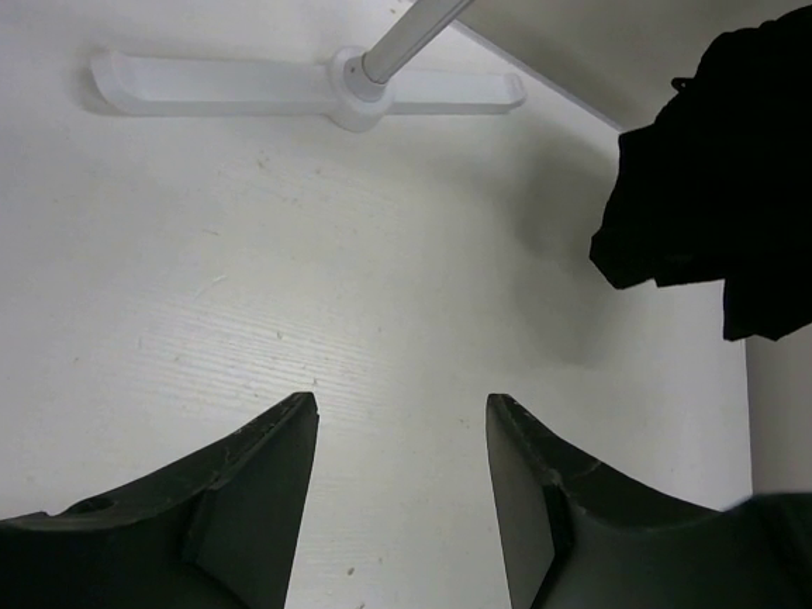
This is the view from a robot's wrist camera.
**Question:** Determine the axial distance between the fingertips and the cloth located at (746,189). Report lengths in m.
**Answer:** 0.244 meters

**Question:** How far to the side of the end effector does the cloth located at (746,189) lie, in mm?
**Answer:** right by 229 millimeters

